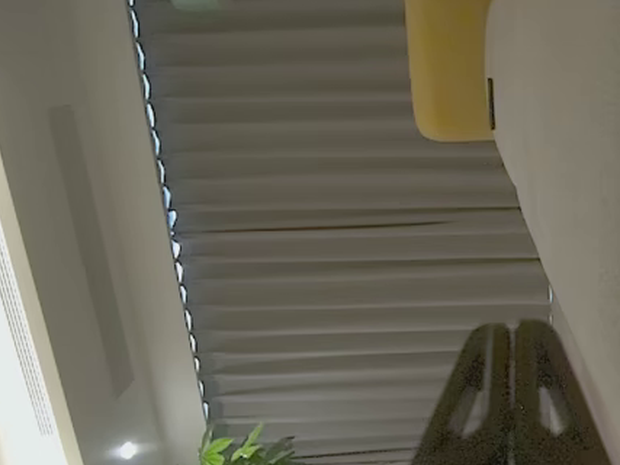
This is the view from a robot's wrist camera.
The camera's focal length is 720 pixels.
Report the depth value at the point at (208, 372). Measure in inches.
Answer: approx. 173.3 inches
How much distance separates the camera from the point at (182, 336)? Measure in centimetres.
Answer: approx. 426.4 centimetres
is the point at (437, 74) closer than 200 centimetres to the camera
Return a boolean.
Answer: false
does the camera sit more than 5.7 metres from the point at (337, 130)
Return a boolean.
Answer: false
